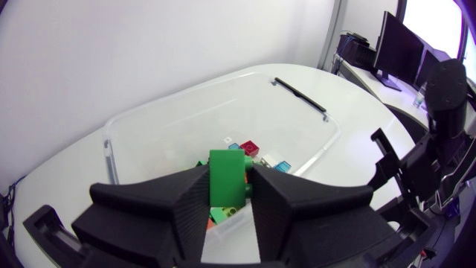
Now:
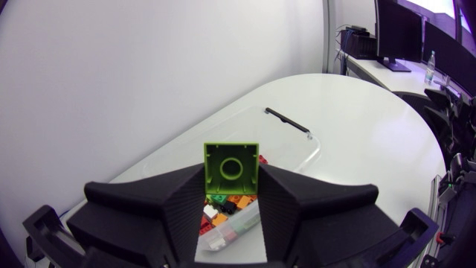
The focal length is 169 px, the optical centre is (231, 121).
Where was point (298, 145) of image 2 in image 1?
[312, 127]
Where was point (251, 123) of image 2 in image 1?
[251, 94]
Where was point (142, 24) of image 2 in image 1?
out of view
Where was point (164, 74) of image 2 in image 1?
[155, 26]
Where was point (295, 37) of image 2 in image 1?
[297, 27]
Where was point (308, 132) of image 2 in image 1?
[325, 112]
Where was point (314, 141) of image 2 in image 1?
[332, 125]
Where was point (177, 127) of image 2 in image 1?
[155, 91]
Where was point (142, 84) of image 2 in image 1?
[127, 32]
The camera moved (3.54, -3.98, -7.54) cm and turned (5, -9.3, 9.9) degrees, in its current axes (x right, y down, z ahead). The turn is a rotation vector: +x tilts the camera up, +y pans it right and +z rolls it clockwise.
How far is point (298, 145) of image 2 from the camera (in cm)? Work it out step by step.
Match in image 1: (312, 127)
Lens distortion: too large to triangulate
Estimated depth ≈ 29.7 cm
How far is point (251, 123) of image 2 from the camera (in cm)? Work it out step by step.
Match in image 1: (251, 94)
Lens distortion: small
Without the rotation = (251, 94) rotated by (-5, 9.3, -9.9) degrees = (275, 103)
Parallax in x = 275 − 251 = 24 px
Pixels from centre = 275 − 231 = 44 px
Depth = (focal length × move right − pixels from centre × move ahead) / parallax = (169 × 3.54 − 44 × (-7.54)) / 24 = (598.26 − (-331.76)) / 24 = 930.02 / 24 = 38.8 cm
